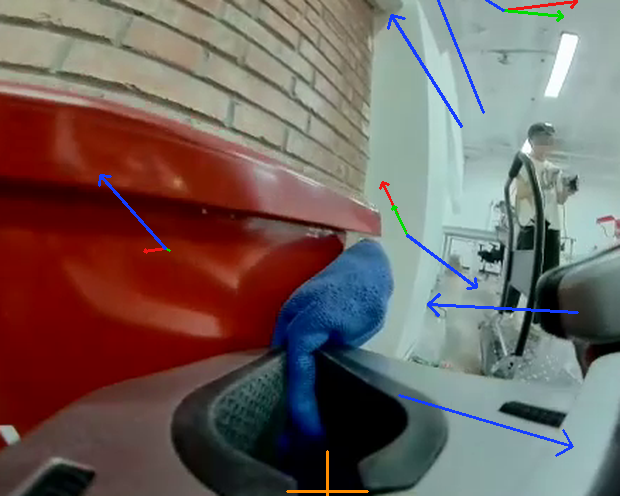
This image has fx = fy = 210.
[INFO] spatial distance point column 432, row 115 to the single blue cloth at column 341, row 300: 783 millimeters
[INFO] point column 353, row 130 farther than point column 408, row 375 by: 525 millimeters
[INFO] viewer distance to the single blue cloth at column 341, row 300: 98 millimeters
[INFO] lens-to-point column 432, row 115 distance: 586 millimeters
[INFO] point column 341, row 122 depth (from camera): 534 millimeters
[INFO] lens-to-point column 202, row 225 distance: 87 millimeters
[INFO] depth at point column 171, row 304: 82 millimeters
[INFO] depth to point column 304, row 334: 94 millimeters
